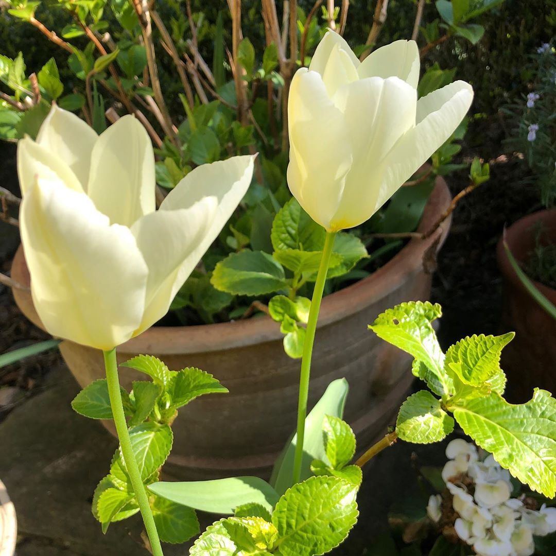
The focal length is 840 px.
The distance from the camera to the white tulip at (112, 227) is 27.0 cm.
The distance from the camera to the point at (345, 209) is 33.2 cm.
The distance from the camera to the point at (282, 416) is 57.2 cm.
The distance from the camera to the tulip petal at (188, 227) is 28.0 cm.
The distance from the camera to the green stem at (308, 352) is 36.3 cm.
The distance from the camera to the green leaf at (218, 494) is 41.5 cm.
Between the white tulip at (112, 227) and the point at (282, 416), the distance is 32.6 cm.
